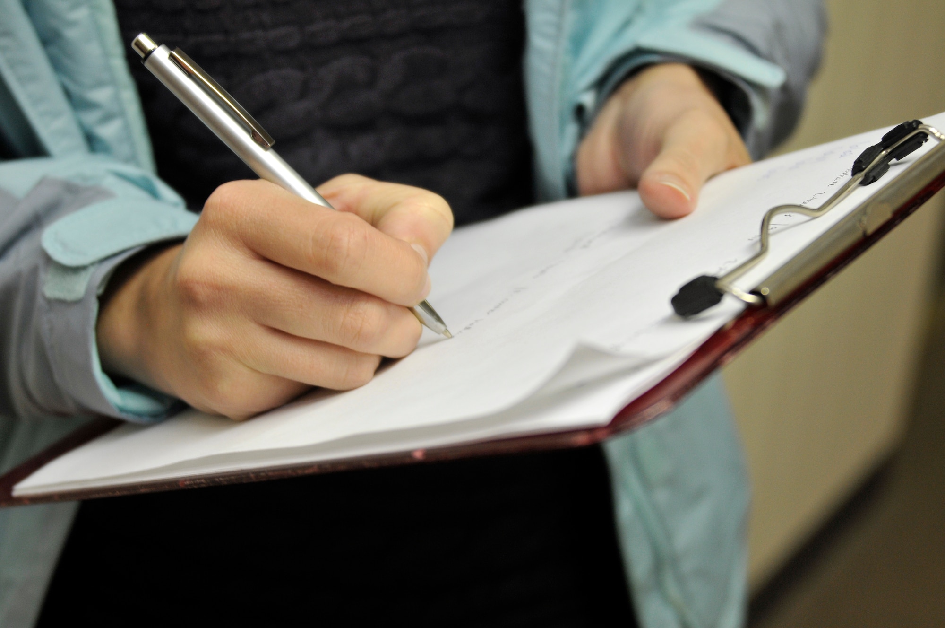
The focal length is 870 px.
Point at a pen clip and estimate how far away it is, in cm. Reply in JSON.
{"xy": [222, 96], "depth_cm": 26.9}
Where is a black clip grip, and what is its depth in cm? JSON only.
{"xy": [892, 154], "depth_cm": 26.7}
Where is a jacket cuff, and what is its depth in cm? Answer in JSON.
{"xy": [90, 274], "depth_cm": 28.2}
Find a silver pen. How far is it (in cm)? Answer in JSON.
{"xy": [239, 132], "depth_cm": 26.8}
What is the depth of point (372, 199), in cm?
28.5
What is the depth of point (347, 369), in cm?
26.2
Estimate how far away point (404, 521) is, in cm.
38.5
